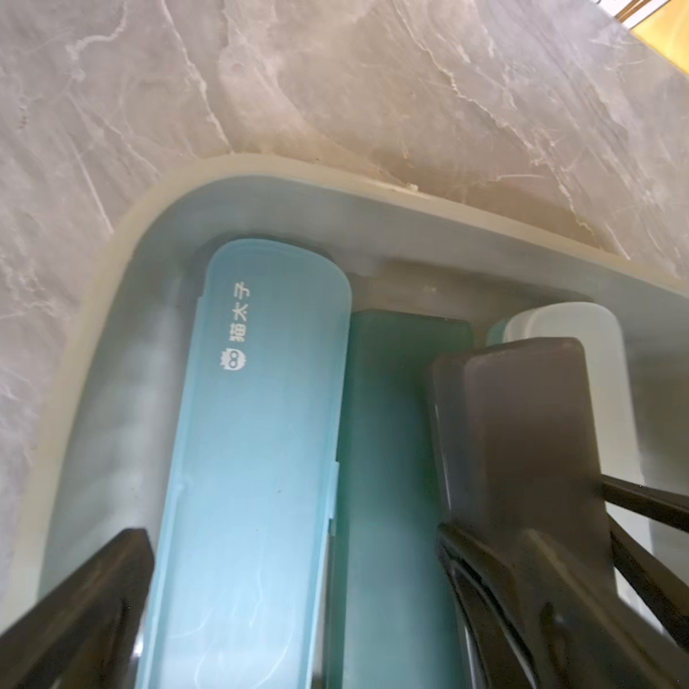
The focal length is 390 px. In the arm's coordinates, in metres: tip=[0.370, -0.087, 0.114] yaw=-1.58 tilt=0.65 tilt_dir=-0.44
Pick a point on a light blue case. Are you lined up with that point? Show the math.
Light blue case: at (232, 608)
Going straight down, the gripper lands at: (269, 475)
Error right in the image ≈ -0.015 m
Error up in the image ≈ -0.052 m
Image right, in the arm's axes = (cos(yaw), sin(yaw)) = (cos(-1.58), sin(-1.58)) = (-0.009, -1.000)
Image up, in the arm's axes = (-sin(yaw), cos(yaw)) = (1.000, -0.009)
Move = error right × image right + error up × image up = -0.015 × (-0.009, -1.000) + (-0.052) × (1.000, -0.009) = (-0.052, 0.015) m
New position = tip + move = (0.370, -0.087) + (-0.052, 0.015) = (0.318, -0.072) m
Length of the move = √((-0.052)² + 0.015²) = 0.054 m
Lined up (within 0.02 m)? 0.054 ≥ 0.02, so no
